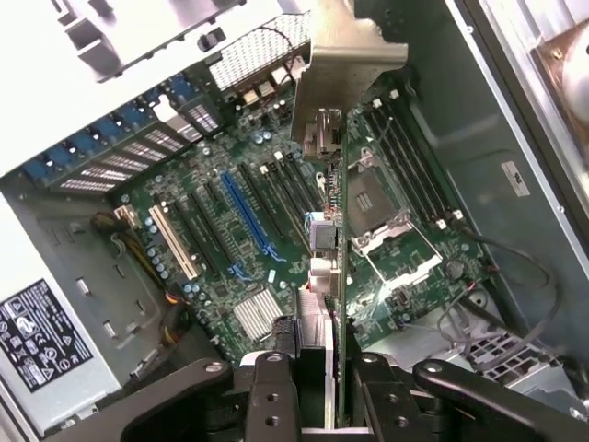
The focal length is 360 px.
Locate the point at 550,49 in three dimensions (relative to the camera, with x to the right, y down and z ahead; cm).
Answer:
(29.0, -19.9, 40.4)

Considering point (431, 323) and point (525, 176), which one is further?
point (431, 323)

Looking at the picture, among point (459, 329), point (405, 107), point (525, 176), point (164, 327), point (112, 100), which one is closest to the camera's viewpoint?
point (112, 100)

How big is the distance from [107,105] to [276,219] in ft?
0.653

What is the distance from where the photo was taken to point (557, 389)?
32.8 cm

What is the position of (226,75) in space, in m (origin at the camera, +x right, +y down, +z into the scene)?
(-0.059, -0.133, 0.321)

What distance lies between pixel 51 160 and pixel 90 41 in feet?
0.561

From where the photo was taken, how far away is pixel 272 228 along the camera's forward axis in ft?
1.277

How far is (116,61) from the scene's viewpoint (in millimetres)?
392

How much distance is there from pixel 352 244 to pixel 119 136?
0.806 ft

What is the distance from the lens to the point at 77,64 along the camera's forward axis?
391mm

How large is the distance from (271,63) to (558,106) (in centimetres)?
33.4

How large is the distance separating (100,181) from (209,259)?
0.128 m

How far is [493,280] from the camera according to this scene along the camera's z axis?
0.414 m

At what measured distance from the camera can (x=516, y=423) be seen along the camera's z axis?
0.258 ft

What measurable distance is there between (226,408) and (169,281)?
315 millimetres

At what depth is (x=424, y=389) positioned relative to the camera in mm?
98

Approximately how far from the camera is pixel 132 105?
0.867 feet

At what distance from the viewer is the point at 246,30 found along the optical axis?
235 mm

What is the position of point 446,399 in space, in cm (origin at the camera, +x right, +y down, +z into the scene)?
(4.1, 4.6, 9.5)

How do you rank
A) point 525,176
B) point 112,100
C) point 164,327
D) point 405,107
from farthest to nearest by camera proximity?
point 405,107 → point 164,327 → point 525,176 → point 112,100

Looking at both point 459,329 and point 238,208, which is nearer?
point 238,208

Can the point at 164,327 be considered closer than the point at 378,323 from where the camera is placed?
Yes
